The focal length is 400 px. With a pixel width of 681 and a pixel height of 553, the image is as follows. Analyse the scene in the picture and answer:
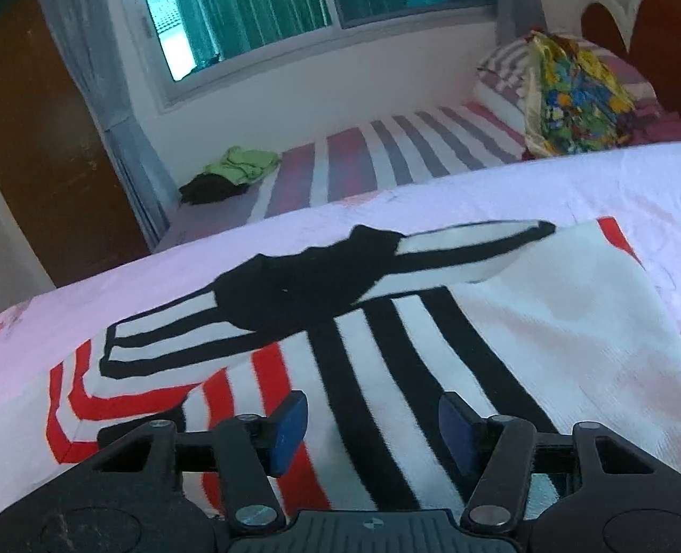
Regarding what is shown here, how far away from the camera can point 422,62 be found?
64.87 inches

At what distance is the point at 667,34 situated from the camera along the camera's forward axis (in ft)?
2.894

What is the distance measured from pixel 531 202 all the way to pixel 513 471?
32.5 centimetres

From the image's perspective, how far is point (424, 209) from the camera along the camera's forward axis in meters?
0.373

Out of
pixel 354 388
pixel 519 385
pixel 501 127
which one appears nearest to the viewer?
pixel 519 385

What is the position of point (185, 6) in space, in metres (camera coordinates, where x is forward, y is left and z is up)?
(1.507, 0.786, 1.326)

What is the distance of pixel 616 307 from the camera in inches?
7.81

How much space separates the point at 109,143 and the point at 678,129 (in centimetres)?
234.7

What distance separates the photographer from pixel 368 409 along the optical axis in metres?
0.207

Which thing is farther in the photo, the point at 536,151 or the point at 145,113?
the point at 145,113

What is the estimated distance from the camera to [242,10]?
1.552 metres

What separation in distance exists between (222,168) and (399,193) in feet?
4.184

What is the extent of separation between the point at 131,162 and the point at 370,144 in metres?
1.138

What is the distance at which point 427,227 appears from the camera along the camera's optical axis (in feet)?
1.124

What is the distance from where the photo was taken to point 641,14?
978 millimetres

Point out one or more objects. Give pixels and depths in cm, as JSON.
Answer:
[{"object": "colourful patterned pillow", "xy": [577, 96], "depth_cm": 102.1}, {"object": "purple-and-white striped cover", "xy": [374, 160], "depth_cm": 134.6}]

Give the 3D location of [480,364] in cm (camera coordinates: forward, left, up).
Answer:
(20.7, -7.7, -4.9)

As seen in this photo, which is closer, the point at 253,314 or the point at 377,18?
the point at 253,314
